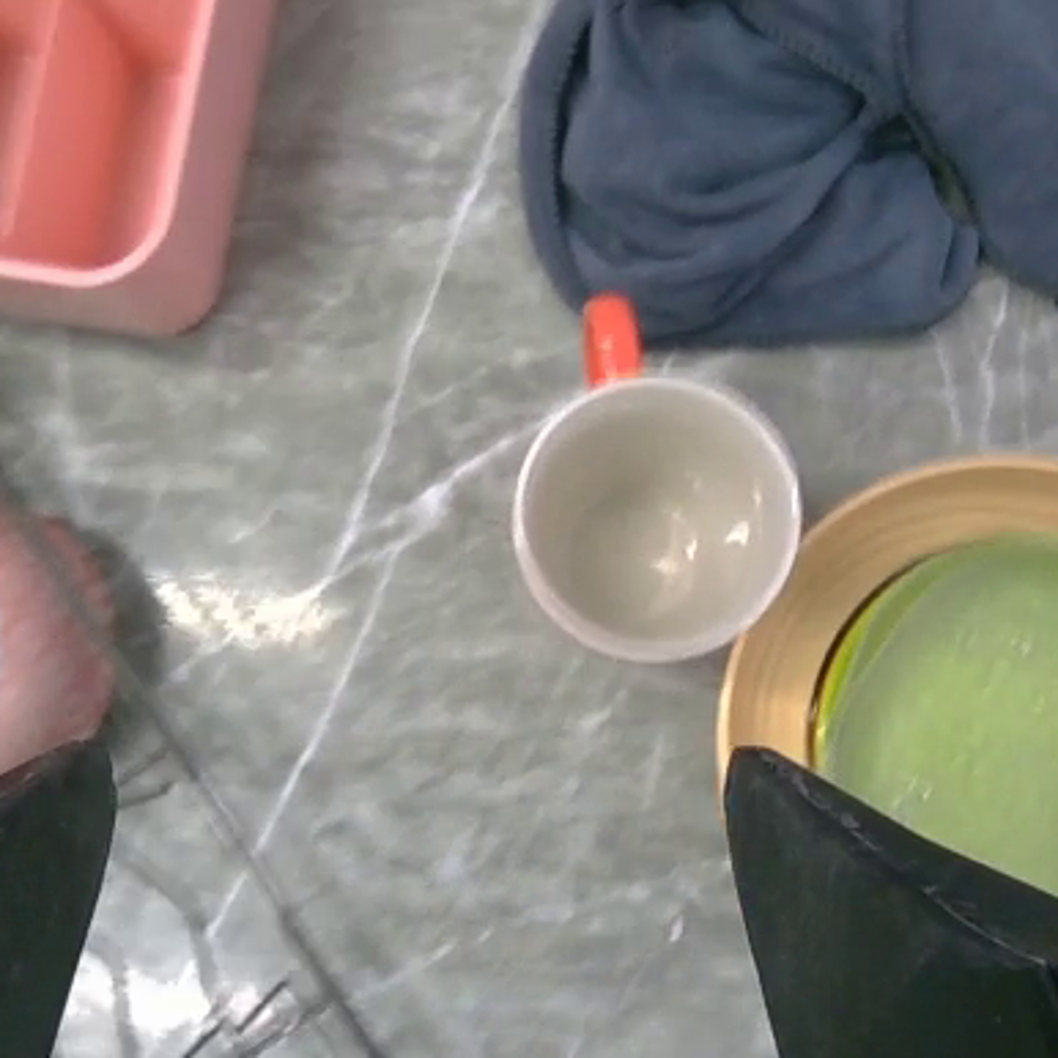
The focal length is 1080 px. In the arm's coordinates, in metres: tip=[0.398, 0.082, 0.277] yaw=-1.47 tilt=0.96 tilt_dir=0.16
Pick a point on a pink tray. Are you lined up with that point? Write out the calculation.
Pink tray: at (50, 141)
Where the gripper would land if lowered vertically: (510, 744)
Gap right in the image ~ -0.161 m
Gap up in the image ~ 0.216 m
Image right, in the arm's axes = (cos(yaw), sin(yaw)) = (cos(-1.47), sin(-1.47)) = (0.101, -0.995)
Image up, in the arm's axes = (-sin(yaw), cos(yaw)) = (0.995, 0.101)
Move = gap right * image right + gap up * image up = -0.161 * (0.101, -0.995) + 0.216 * (0.995, 0.101) = (0.199, 0.182) m
New position = tip + move = (0.398, 0.082) + (0.199, 0.182) = (0.597, 0.264) m
Length of the move = sqrt(0.199**2 + 0.182**2) = 0.270 m
Lined up (within 0.02 m)? 0.270 >= 0.02, so no
